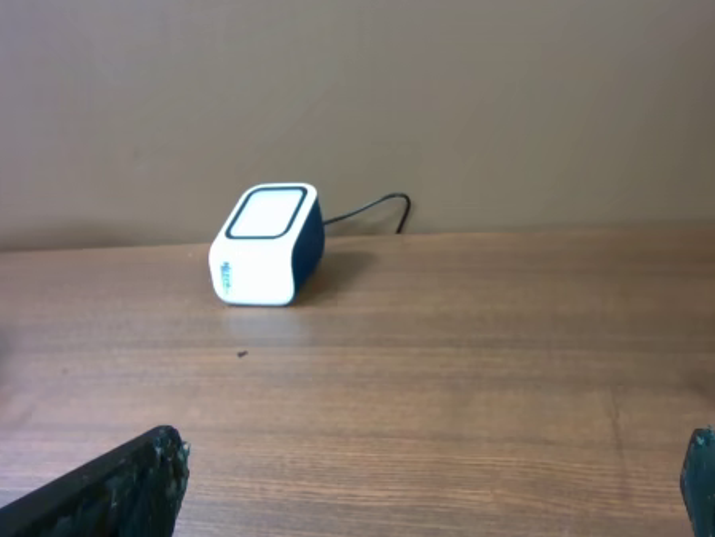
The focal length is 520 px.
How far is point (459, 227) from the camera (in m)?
0.64
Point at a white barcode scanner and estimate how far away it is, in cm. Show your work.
Location: (271, 239)
Opposite edges: (212, 244), (324, 244)
Apparent size = 324 - 212 = 112 px
Real size ~ 11.0 cm
Distance from the camera = focal length * real size / apparent size = 520 * 11.0 / 112 = 51.1 cm
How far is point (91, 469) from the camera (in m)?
0.07
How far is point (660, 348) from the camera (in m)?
0.40
